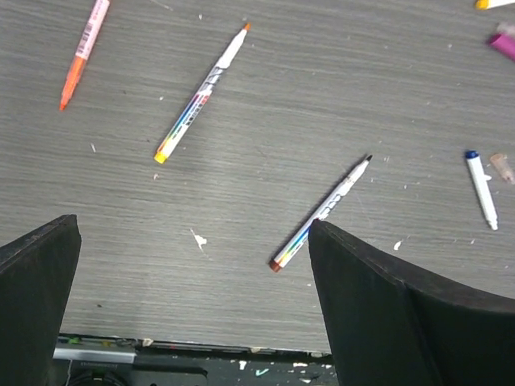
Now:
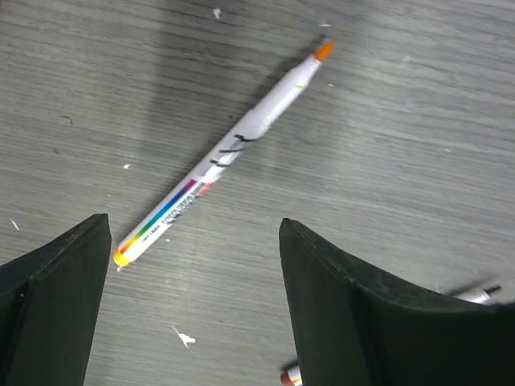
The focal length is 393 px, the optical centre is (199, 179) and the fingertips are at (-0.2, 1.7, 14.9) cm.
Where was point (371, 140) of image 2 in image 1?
[278, 71]
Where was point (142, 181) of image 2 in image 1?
[169, 107]
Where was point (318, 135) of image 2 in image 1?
[253, 71]
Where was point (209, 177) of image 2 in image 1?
[205, 92]
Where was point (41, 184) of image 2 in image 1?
[114, 115]
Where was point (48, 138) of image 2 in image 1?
[121, 85]
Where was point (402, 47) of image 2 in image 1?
[278, 26]
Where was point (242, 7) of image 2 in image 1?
[210, 14]
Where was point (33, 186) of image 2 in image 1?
[109, 117]
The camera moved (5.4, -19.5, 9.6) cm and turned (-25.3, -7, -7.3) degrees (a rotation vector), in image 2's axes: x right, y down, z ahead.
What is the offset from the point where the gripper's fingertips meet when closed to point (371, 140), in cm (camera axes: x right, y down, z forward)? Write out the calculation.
In image 1: (278, 71)
Lens distortion: small
With the camera's turn undone = (278, 71) rotated by (25.3, 7, 7.3) degrees = (390, -149)
Disparity in y = -149 - 140 = -289 px
Pixels from centre = -149 - 179 = -328 px
Depth = (focal length × move down - pixels from centre × move ahead) / disparity = (393 × (-19.5) - (-328) × 9.6) / (-289) = (-7663.5 - (-3148.8)) / (-289) = -4514.7 / (-289) = 15.6 cm
Right of the camera = (x - centre x) × depth / focal length = (371 - 199) × 15.6 / 393 = 6.8 cm
Down from the camera = (y - centre y) × depth / focal length = (140 - 179) × 15.6 / 393 = -1.5 cm
Offset = (right, down, depth) - fingertips = (6.8, -1.5, 15.6) - (-0.2, 1.7, 14.9) = (7.0, -3.2, 0.7) cm
Is that point where the fingertips would close? no
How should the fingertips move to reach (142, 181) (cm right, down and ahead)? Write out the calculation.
In image 1: (169, 107)
Lens distortion: small
With the camera's turn undone = (169, 107) rotated by (25.3, 7, 7.3) degrees = (241, -104)
Disparity in y = -104 - 181 = -285 px
Pixels from centre = -104 - 179 = -283 px
Depth = (focal length × move down - pixels from centre × move ahead) / disparity = (393 × (-19.5) - (-283) × 9.6) / (-285) = (-7663.5 - (-2716.8)) / (-285) = -4946.7 / (-285) = 17.4 cm
Right of the camera = (x - centre x) × depth / focal length = (142 - 199) × 17.4 / 393 = -2.5 cm
Down from the camera = (y - centre y) × depth / focal length = (181 - 179) × 17.4 / 393 = 0.1 cm
Offset = (right, down, depth) - fingertips = (-2.5, 0.1, 17.4) - (-0.2, 1.7, 14.9) = (-2.3, -1.6, 2.5) cm
Is that point where the fingertips would close? no
